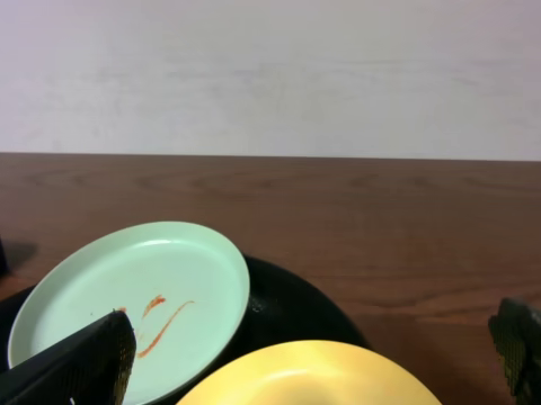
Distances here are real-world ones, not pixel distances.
* **spatial distance the point at (386, 140) to the point at (320, 309):** 36.1 cm.
* **the point at (92, 365) z distance from camera:** 8.2 cm.
* **the point at (320, 309) distance from lens:** 29.8 cm.
* **the point at (15, 80) depth (from camera):** 65.3 cm.
* **measured depth of the point at (386, 140):** 57.0 cm.
* **the point at (178, 167) minus the point at (469, 284) depth:** 28.7 cm.
* **the point at (478, 263) camera depth:** 35.5 cm.
